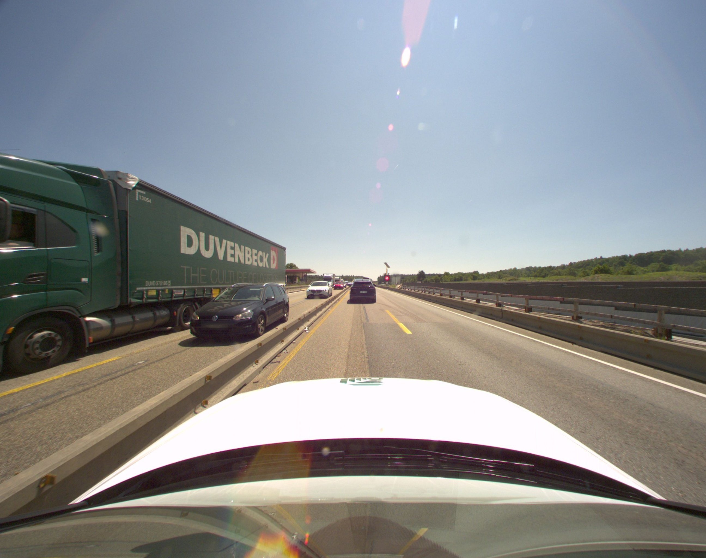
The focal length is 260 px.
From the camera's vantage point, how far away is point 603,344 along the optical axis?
231 inches

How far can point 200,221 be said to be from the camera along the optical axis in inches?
358

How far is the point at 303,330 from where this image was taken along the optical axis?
784 centimetres

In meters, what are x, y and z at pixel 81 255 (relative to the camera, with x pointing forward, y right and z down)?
(5.17, -5.41, -0.42)

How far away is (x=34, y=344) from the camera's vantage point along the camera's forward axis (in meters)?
4.51

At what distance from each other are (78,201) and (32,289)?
6.12 feet

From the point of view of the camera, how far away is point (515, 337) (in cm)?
702

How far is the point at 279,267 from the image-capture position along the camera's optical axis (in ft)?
59.8

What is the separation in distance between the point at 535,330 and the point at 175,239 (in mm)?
11169

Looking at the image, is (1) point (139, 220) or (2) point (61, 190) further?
(1) point (139, 220)

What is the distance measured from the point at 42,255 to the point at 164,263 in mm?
2870

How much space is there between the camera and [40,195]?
4579 mm

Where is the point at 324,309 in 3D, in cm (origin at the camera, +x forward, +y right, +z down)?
(1297, -166, 154)

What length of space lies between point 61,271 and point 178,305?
3.82m

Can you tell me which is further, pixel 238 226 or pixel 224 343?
pixel 238 226

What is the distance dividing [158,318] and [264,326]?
2.86 m

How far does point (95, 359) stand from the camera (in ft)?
17.3

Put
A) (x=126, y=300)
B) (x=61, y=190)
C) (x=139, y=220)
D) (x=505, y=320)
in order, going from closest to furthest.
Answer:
(x=61, y=190) < (x=126, y=300) < (x=139, y=220) < (x=505, y=320)

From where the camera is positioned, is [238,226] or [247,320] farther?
[238,226]

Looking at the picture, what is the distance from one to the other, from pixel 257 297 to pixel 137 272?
310 centimetres

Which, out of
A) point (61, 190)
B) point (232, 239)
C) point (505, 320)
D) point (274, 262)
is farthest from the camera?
point (274, 262)

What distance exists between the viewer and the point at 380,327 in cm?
844

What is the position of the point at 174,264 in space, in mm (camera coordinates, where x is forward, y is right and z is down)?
(7743, -5375, -378)
